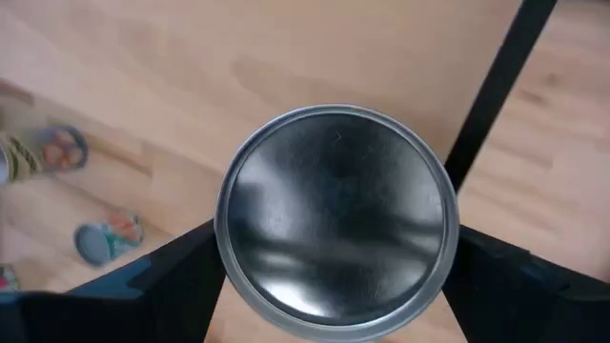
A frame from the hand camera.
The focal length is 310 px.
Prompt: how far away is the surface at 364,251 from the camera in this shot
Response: about 8.3 cm

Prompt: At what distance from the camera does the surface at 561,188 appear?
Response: about 27.8 cm

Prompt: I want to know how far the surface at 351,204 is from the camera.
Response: about 8.5 cm

